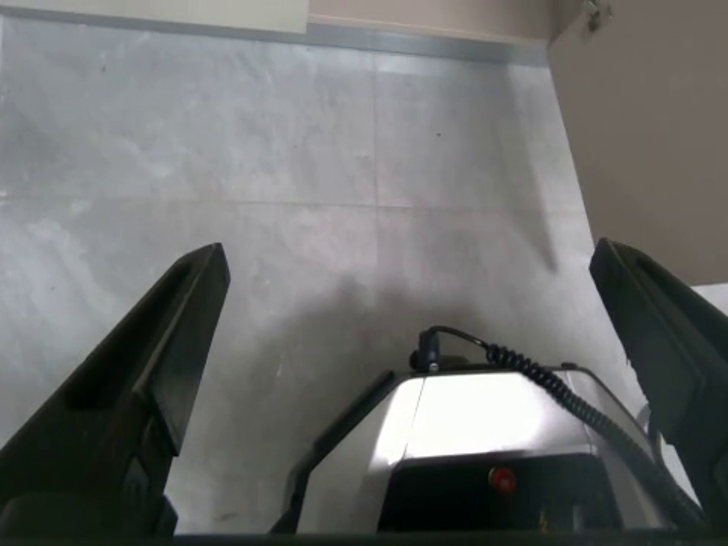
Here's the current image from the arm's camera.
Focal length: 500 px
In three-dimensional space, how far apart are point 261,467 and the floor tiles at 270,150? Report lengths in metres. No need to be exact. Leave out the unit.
0.50
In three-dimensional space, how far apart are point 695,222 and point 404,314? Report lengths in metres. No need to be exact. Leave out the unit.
0.42
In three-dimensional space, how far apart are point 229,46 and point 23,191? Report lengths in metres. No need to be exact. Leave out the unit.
0.38
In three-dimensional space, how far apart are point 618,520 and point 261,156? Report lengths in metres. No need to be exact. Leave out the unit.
0.70
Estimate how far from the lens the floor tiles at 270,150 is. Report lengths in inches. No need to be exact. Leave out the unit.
32
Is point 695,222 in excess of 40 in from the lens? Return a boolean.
False
